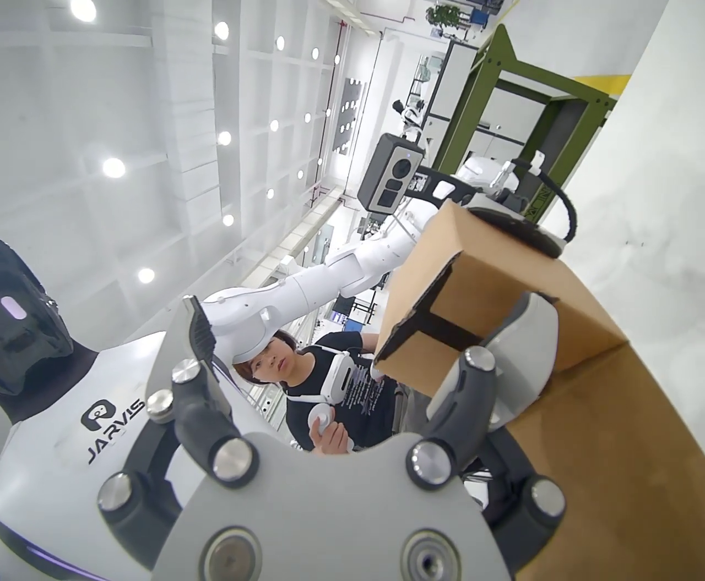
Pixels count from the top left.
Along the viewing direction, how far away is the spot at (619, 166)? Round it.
~1 ft
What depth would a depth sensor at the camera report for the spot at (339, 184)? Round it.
~20 ft
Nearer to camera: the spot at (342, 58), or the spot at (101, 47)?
the spot at (101, 47)
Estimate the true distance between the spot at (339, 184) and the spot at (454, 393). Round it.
~21 ft
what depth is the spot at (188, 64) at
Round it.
~10 ft
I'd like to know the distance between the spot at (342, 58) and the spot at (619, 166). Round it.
~20 ft
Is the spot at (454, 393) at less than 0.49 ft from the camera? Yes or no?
yes
